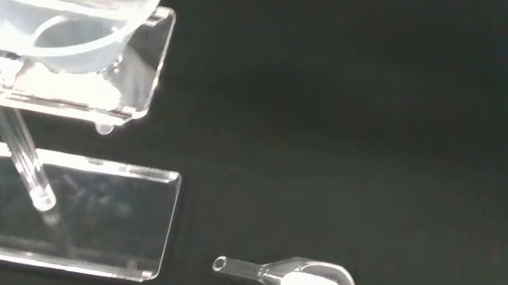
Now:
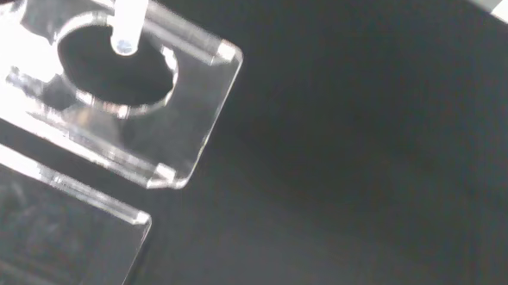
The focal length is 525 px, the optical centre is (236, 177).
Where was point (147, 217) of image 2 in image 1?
[176, 174]
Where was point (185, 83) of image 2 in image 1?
[137, 45]
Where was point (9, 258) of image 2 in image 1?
[76, 231]
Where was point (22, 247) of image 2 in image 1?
[84, 221]
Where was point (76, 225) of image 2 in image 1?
[121, 194]
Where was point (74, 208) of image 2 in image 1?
[116, 182]
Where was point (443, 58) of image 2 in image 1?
out of view
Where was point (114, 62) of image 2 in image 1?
hidden
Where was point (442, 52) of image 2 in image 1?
out of view
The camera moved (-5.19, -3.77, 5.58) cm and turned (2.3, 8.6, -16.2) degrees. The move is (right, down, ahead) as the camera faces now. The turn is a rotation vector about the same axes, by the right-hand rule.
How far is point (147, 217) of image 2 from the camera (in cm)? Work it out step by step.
Match in image 1: (176, 174)
Lens distortion: small
Without the rotation = (176, 174) rotated by (-2.3, -8.6, 16.2) degrees = (96, 167)
Parallax in x = 96 − 147 = -51 px
Pixels from centre = 96 − 236 = -140 px
Depth = (focal length × move right − pixels from centre × move ahead) / parallax = (525 × (-5.19) − (-140) × 5.58) / (-51) = (-2724.75 − (-781.2)) / (-51) = -1943.55 / (-51) = 38.1 cm
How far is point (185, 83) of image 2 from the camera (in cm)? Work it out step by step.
Match in image 1: (137, 45)
Lens distortion: small
Without the rotation = (137, 45) rotated by (-2.3, -8.6, 16.2) degrees = (95, 29)
Parallax in x = 95 − 185 = -90 px
Pixels from centre = 95 − 236 = -141 px
Depth = (focal length × move right − pixels from centre × move ahead) / parallax = (525 × (-5.19) − (-141) × 5.58) / (-90) = (-2724.75 − (-786.78)) / (-90) = -1937.97 / (-90) = 21.5 cm
